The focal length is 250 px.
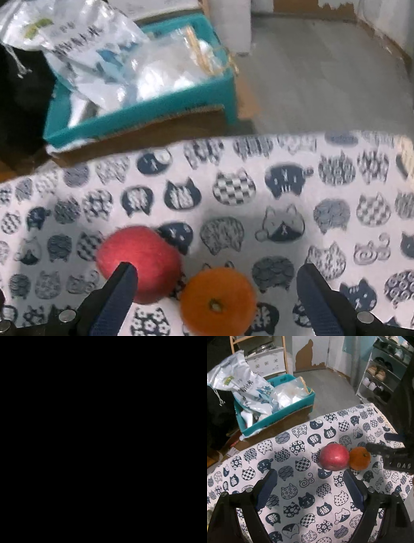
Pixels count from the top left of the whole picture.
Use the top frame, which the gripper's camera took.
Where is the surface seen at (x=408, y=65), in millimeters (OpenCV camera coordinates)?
(1079, -624, 930)

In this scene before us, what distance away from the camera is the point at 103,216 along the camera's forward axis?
25.9 cm

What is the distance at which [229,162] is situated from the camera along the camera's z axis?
0.807 ft

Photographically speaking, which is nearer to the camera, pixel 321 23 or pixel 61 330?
pixel 61 330

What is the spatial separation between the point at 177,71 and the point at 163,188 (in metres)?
0.243

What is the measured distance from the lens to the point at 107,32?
17.33 inches

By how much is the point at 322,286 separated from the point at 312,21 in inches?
63.10

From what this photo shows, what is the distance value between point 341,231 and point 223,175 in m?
0.133

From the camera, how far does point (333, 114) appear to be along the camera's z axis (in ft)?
2.564

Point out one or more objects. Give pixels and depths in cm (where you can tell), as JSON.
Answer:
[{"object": "orange", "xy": [217, 305], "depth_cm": 15.9}, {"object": "apple", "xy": [140, 263]}]

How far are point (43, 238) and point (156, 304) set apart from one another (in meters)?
0.172

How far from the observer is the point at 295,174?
232 millimetres

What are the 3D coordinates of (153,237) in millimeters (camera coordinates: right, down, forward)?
(-43, 55, 190)

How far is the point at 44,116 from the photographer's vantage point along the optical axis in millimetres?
595

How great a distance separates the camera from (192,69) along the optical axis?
40.0 centimetres

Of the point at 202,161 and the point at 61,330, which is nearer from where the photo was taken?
the point at 61,330

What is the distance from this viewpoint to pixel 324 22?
120.8cm

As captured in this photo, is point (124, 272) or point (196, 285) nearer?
point (124, 272)
